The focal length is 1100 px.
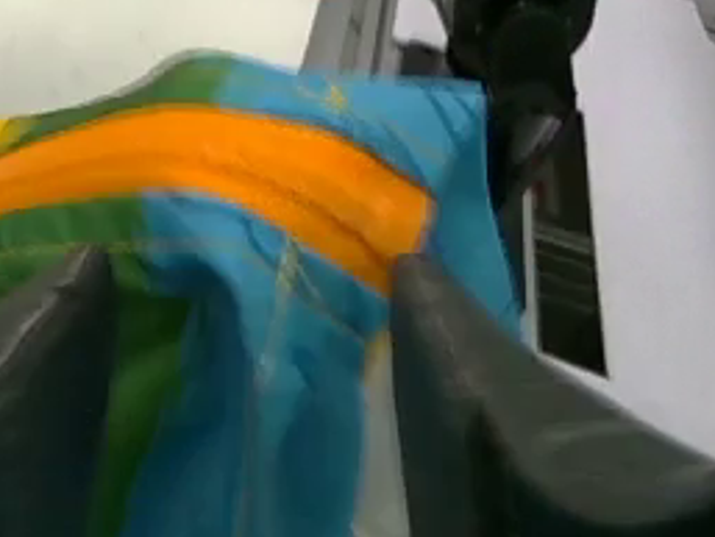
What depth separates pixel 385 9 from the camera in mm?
671

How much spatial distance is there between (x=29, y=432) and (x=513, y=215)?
46.3 centimetres

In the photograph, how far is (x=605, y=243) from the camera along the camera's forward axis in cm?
57.8

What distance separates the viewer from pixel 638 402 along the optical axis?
0.503 m

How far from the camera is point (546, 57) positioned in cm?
45.9

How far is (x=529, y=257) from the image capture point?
54.9 cm

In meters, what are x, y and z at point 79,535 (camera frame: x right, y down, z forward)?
(-0.034, 0.032, 0.133)

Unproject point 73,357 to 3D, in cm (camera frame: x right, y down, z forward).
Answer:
(-3.3, 1.0, 12.7)

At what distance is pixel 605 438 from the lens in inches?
3.42

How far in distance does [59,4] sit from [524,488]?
53.0 centimetres

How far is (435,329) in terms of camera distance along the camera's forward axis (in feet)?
0.378

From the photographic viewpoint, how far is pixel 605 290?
21.73 inches

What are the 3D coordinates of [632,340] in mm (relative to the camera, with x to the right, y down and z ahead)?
(129, 33, 531)

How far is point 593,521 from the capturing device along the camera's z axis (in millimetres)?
54
